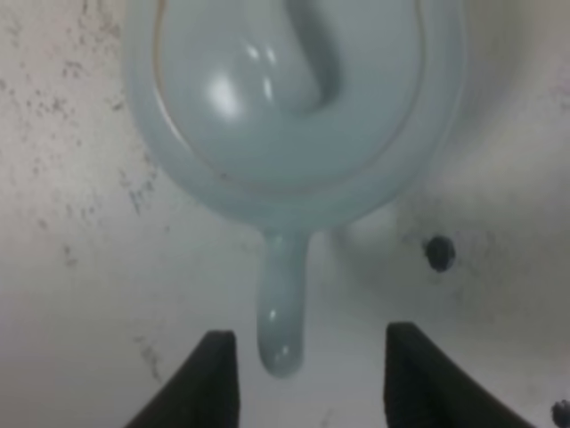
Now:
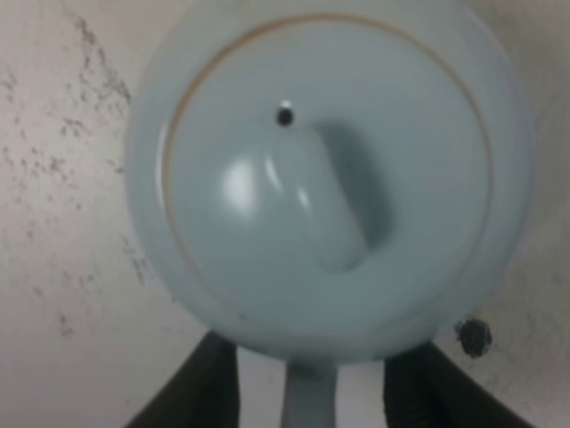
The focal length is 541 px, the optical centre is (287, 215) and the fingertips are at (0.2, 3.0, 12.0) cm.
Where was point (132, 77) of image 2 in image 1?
[122, 13]
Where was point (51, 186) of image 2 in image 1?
[54, 125]
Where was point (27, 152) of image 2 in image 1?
[31, 94]
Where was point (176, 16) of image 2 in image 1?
out of view
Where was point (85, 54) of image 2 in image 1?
[83, 1]
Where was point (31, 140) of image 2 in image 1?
[35, 82]
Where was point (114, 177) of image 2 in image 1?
[111, 115]
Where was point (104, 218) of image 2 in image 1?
[103, 153]
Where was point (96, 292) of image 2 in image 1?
[97, 223]
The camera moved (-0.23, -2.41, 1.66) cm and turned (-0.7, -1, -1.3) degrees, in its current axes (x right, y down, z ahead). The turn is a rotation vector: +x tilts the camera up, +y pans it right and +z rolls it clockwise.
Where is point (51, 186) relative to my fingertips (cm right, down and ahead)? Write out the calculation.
In image 1: (54, 125)
Lens distortion: small
Corrected for the turn = (54, 125) rotated by (0.7, 1, 1.3) degrees = (67, 114)
Shift in y = 114 - 186 = -72 px
Pixels from centre = 114 - 215 = -101 px
Depth = (focal length × move down - pixels from centre × move ahead) / shift = (541 × (-2.41) - (-101) × 1.66) / (-72) = (-1303.81 - (-167.66)) / (-72) = -1136.15 / (-72) = 15.8 cm
Right of the camera = (x - centre x) × depth / focal length = (51 - 287) × 15.8 / 541 = -6.9 cm
Down from the camera = (y - centre y) × depth / focal length = (186 - 215) × 15.8 / 541 = -0.8 cm
Offset = (right, down, depth) - fingertips = (-6.9, -0.8, 15.8) - (0.2, 3.0, 12.0) = (-7.1, -3.8, 3.8) cm
Between the fingers? no
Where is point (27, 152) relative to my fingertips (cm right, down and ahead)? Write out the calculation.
In image 1: (31, 94)
Lens distortion: small
Corrected for the turn = (31, 94) rotated by (0.7, 1, 1.3) degrees = (45, 82)
Shift in y = 82 - 152 = -70 px
Pixels from centre = 82 - 215 = -133 px
Depth = (focal length × move down - pixels from centre × move ahead) / shift = (541 × (-2.41) - (-133) × 1.66) / (-70) = (-1303.81 - (-220.78)) / (-70) = -1083.03 / (-70) = 15.5 cm
Right of the camera = (x - centre x) × depth / focal length = (27 - 287) × 15.5 / 541 = -7.4 cm
Down from the camera = (y - centre y) × depth / focal length = (152 - 215) × 15.5 / 541 = -1.8 cm
Offset = (right, down, depth) - fingertips = (-7.4, -1.8, 15.5) - (0.2, 3.0, 12.0) = (-7.6, -4.8, 3.5) cm
Between the fingers? no
